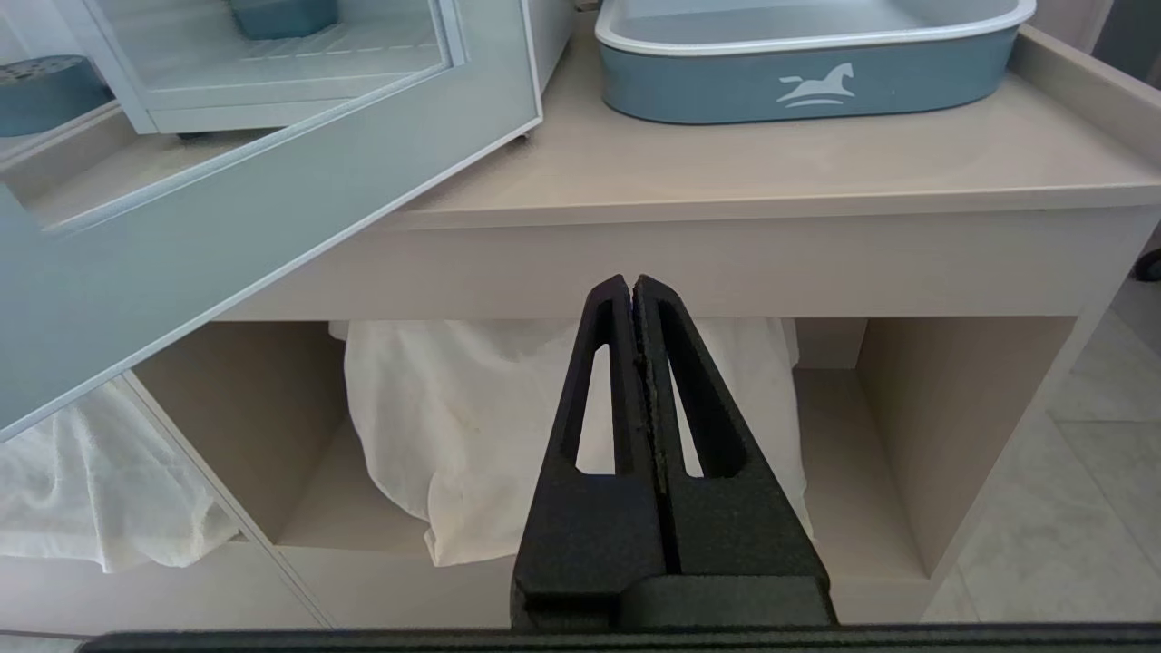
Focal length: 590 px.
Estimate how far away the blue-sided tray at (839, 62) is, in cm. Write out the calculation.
True size: about 31.1 cm
Endpoints: (602, 62), (1007, 62)
Size in the image = 1007 - 602 = 405 px
Depth = focal length * true size / size in the image = 590 * 31.1 / 405 = 45.3 cm
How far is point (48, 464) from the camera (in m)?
0.808
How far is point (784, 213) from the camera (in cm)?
37.5
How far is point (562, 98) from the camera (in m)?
0.540
